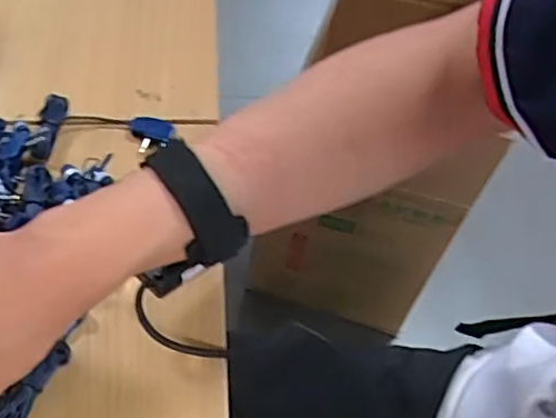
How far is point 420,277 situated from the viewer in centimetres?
116.4

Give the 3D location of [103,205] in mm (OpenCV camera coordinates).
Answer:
(-85, -2, 309)

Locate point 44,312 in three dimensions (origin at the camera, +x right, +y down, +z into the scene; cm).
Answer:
(-11.2, 4.9, 30.0)

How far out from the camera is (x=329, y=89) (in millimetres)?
347

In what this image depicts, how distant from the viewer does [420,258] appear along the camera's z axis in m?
1.14

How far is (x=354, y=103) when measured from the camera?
0.34 m

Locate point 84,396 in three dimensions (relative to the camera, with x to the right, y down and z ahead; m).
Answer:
(-0.112, 0.108, 0.366)

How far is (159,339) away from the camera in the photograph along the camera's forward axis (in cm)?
37.6

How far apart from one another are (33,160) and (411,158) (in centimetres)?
26.9

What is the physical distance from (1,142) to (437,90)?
0.987 feet

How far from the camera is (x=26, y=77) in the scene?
2.145 feet

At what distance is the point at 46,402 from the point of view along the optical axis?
1.182ft

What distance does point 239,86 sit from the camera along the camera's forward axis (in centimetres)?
176.7

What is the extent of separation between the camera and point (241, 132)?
1.109 ft
